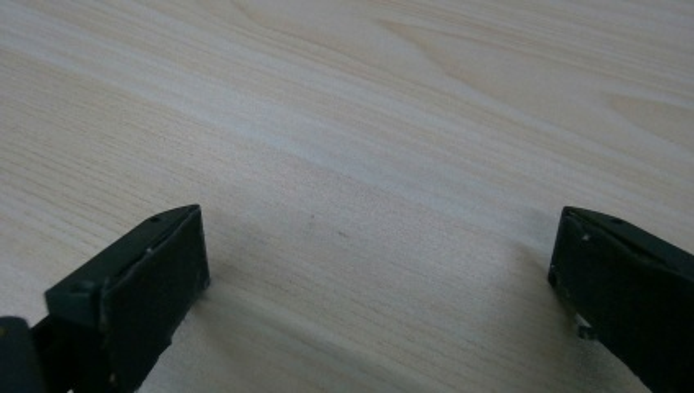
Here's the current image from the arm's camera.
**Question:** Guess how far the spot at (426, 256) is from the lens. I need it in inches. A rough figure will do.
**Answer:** 4in

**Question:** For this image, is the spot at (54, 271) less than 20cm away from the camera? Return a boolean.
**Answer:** true

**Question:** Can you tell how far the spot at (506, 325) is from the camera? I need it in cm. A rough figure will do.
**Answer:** 9cm

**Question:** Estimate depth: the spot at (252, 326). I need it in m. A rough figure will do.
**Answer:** 0.09m

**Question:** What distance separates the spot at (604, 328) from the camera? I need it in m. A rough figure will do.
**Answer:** 0.07m

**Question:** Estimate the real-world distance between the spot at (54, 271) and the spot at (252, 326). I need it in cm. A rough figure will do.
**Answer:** 6cm

